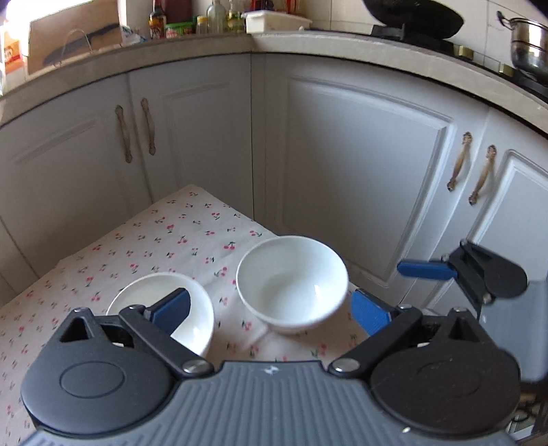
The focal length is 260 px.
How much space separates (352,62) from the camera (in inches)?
18.06

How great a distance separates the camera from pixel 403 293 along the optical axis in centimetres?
69.3

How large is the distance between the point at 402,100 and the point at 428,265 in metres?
0.421

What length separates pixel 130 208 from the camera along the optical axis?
57.6 cm

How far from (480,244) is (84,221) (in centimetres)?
92.5

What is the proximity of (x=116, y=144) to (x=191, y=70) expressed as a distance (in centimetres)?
25.2

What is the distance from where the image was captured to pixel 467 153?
1.285 ft

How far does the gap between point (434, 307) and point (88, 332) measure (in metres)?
0.804

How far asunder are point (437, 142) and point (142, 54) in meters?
0.632

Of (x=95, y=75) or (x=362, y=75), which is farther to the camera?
(x=362, y=75)

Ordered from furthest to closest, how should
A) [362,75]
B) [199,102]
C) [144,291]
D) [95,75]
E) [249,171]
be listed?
[249,171] > [199,102] > [362,75] > [95,75] > [144,291]

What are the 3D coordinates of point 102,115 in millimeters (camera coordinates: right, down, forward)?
(-356, -242, 409)

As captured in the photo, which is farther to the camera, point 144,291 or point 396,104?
point 396,104

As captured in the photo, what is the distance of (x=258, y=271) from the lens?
0.274 m

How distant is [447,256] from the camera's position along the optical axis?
18.7 centimetres

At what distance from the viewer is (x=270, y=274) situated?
28.9 cm

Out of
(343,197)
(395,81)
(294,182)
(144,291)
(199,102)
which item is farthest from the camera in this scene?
(294,182)

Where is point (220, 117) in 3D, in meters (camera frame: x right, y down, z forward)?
(-0.145, -0.317, 0.660)

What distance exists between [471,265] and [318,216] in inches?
24.67

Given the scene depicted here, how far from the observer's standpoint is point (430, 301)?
62.3 centimetres

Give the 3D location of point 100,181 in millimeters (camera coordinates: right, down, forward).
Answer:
(-388, -111, 479)

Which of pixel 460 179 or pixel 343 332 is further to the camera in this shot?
pixel 460 179

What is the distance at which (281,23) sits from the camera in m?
0.601
